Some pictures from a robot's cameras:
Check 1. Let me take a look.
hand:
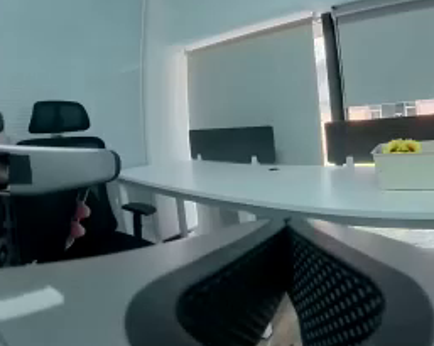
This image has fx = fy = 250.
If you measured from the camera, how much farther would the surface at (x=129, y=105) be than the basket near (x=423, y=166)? The surface at (x=129, y=105) is 1.31 m farther back.
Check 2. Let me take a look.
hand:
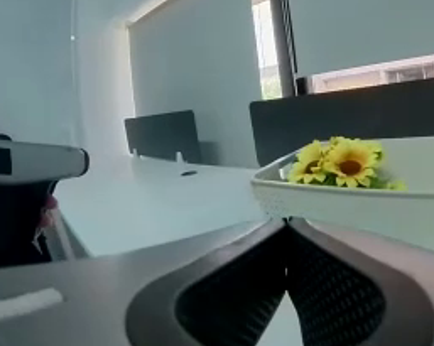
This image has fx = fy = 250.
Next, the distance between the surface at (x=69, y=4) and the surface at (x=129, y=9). Roughly 0.50 m in a straight line.
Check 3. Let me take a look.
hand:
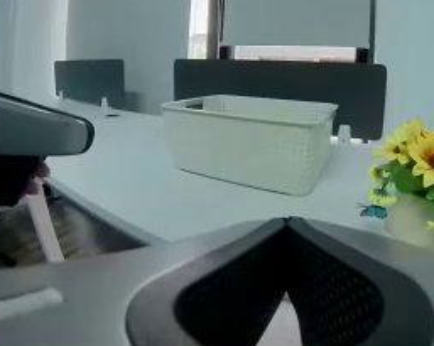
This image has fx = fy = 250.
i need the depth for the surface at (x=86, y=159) 0.67 m, roughly.
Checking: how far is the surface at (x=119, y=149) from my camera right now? The camera is 0.74 m from the surface at (x=119, y=149).
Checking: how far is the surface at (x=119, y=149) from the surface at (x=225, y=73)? Roughly 0.43 m in a straight line.
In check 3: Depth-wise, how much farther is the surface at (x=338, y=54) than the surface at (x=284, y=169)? by 0.48 m
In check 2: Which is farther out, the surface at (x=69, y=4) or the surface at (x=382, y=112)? My answer is the surface at (x=69, y=4).
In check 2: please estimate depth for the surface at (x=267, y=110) 0.79 m or so.
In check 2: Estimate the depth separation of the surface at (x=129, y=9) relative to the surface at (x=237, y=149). Roughly 0.29 m farther from the camera.
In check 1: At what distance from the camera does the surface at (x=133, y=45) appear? Depth: 1.94 m.
